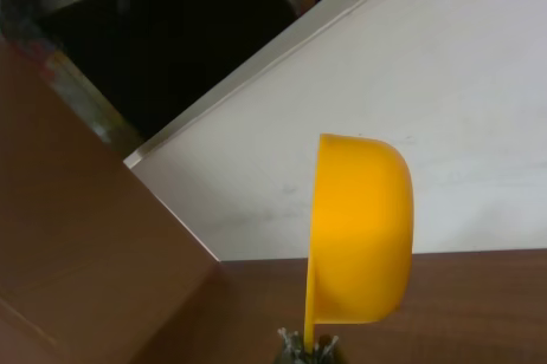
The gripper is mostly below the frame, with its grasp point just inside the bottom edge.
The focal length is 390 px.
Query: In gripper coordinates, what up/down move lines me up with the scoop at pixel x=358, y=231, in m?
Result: It's 0.028 m up in the gripper's frame.
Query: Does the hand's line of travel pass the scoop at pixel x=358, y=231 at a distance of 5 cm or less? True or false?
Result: True
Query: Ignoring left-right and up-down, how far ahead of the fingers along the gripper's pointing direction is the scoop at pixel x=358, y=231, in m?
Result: Still 0.012 m.
